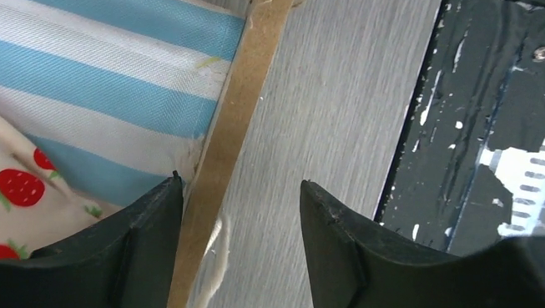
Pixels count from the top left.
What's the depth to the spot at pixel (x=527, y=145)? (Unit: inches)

Roughly 11.3 in from the viewpoint.

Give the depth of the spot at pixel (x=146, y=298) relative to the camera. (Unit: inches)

Roughly 3.5 in.

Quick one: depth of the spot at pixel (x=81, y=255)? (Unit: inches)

Roughly 2.6 in from the viewpoint.

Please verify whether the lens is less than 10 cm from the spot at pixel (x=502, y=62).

no

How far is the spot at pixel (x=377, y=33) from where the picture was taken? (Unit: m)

About 0.255 m.

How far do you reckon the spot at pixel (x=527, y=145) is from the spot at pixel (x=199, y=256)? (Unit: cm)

It's about 26.9 cm.

